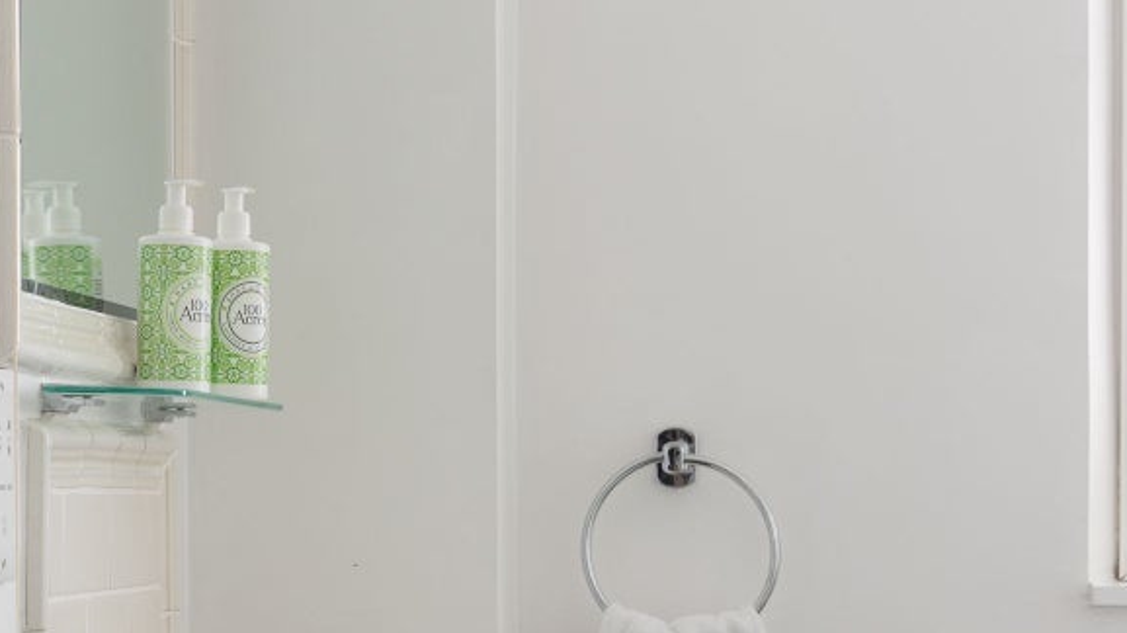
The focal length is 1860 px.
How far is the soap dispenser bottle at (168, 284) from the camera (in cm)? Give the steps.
Opposite edges: (176, 179), (172, 389)
True span ≈ 19.0 cm
Span in the image = √((176 − 172)² + (389 − 179)²) = 210 px
Distance = focal length × true span / span in the image = 1860 × 19.0 / 210 = 168.3 cm
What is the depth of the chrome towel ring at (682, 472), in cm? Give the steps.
Opposite edges: (578, 540), (781, 540)
True span ≈ 23.9 cm
Span in the image = 781 − 578 = 203 px
Distance = focal length × true span / span in the image = 1860 × 23.9 / 203 = 219.0 cm
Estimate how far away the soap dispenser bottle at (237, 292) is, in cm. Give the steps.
Opposite edges: (242, 187), (239, 396)
True span ≈ 19.6 cm
Span in the image = √((242 − 239)² + (396 − 187)²) = 209 px
Distance = focal length × true span / span in the image = 1860 × 19.6 / 209 = 174.4 cm
